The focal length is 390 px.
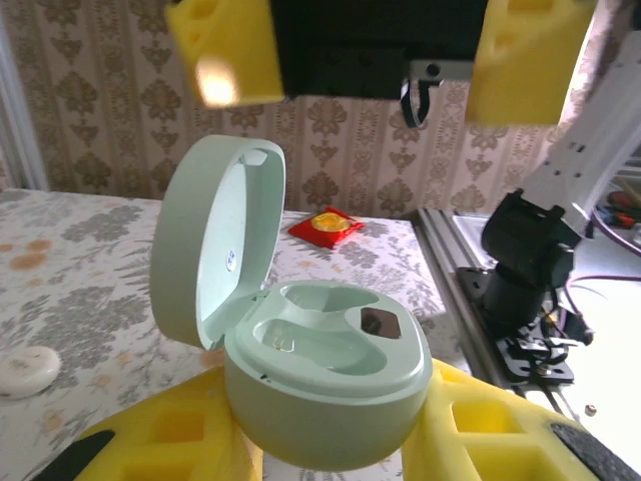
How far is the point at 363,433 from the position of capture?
0.061 m

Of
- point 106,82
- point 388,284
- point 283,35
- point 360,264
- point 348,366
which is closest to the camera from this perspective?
point 348,366

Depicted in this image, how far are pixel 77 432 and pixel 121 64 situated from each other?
56.2cm

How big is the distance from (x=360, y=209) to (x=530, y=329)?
0.383m

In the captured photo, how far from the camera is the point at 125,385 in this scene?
1.140 ft

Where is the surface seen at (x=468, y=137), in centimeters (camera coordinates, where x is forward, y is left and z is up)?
(67.7, -25.1, 18.0)

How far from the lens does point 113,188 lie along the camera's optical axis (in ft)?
2.416

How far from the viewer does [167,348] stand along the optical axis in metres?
0.389

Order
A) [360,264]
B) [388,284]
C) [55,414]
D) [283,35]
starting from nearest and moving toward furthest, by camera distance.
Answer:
1. [283,35]
2. [55,414]
3. [388,284]
4. [360,264]

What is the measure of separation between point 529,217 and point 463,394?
371 mm

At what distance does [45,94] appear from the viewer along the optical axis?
25.77 inches

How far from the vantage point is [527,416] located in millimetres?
64

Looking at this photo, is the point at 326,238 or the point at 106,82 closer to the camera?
the point at 326,238

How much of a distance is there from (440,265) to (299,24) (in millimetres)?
462

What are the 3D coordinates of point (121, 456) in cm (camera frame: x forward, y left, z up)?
(5.6, 2.9, -3.1)

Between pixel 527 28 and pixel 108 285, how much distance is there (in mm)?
497

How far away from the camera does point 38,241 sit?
0.538m

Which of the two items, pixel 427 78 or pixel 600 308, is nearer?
pixel 427 78

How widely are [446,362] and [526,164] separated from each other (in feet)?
1.505

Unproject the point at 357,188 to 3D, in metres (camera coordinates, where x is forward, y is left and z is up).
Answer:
(0.727, -0.062, 0.097)

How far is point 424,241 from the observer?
0.647 metres

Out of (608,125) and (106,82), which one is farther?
(106,82)

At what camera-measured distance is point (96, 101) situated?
2.161 ft
